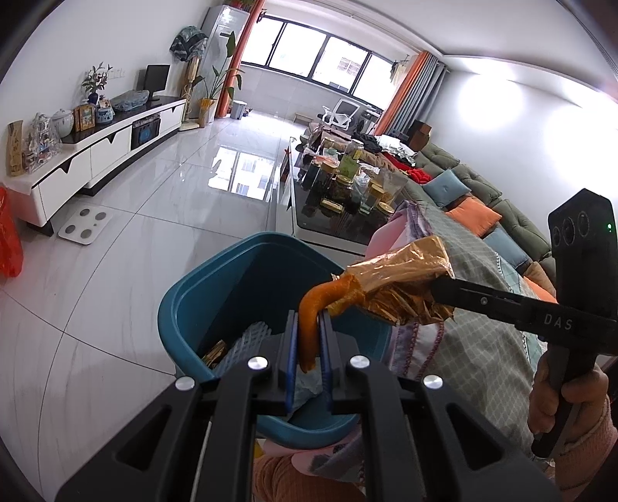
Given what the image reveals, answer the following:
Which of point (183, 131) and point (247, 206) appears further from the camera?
point (183, 131)

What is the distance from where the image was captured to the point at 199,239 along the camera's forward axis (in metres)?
1.136

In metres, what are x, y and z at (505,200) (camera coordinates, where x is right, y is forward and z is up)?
(1.748, 1.560, 0.499)

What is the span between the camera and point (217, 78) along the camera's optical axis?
2196 millimetres

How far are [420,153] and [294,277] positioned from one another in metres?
3.086

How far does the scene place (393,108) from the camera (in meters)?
2.985

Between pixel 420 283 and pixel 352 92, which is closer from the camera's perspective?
pixel 420 283

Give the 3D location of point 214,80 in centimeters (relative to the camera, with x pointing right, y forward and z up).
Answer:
(-121.3, 219.6, 220.7)

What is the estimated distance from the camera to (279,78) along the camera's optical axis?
3.546m

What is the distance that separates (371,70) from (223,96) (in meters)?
2.970

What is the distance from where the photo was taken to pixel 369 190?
3.298ft

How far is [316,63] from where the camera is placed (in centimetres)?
348.0

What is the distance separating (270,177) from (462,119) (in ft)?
8.715

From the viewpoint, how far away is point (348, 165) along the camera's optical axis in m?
1.132

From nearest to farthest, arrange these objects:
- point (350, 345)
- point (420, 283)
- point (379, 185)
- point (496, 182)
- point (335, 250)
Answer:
point (350, 345) < point (420, 283) < point (335, 250) < point (379, 185) < point (496, 182)

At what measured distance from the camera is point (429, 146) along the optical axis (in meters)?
2.609

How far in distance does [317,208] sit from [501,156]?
90.17 inches

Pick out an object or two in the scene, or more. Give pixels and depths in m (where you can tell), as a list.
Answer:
- wrapper (398, 278): 0.136 m
- open blue bin (201, 293)
- sofa (485, 198): 1.723 m
- floor scale (85, 226)
- white TV cabinet (96, 154)
